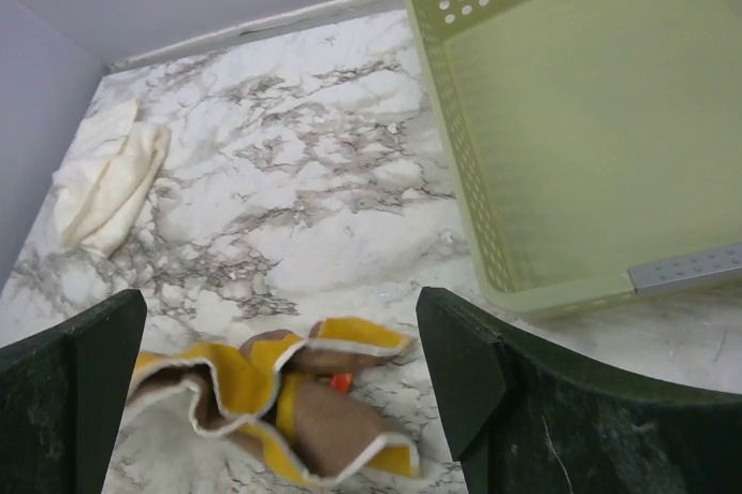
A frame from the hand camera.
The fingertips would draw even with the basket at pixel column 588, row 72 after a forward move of 22.6 cm.
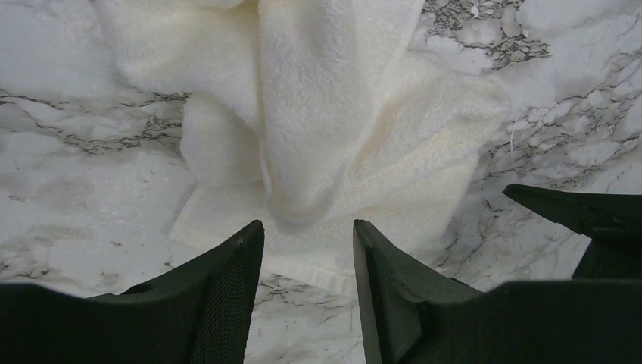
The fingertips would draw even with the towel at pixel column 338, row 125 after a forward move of 4.5 cm.
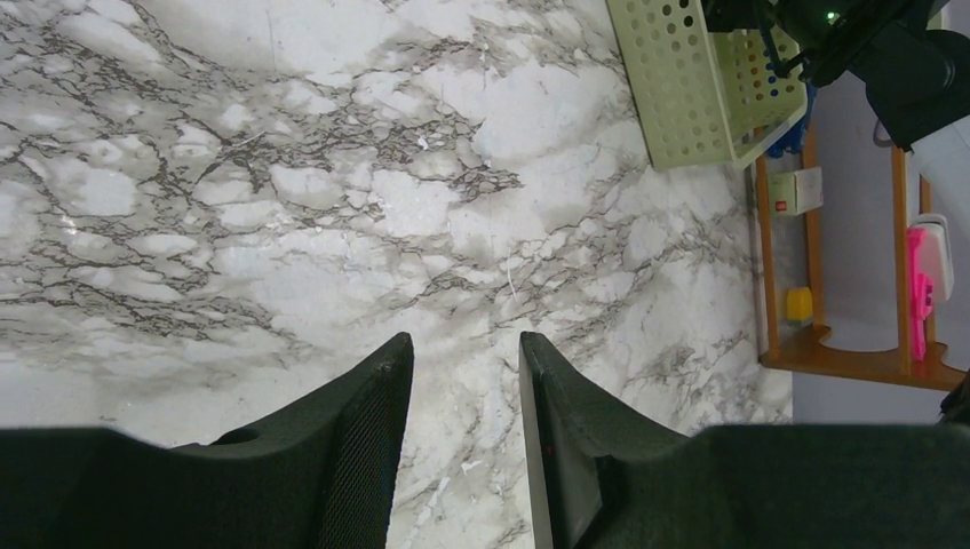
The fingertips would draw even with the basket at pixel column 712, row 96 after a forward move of 30.2 cm.
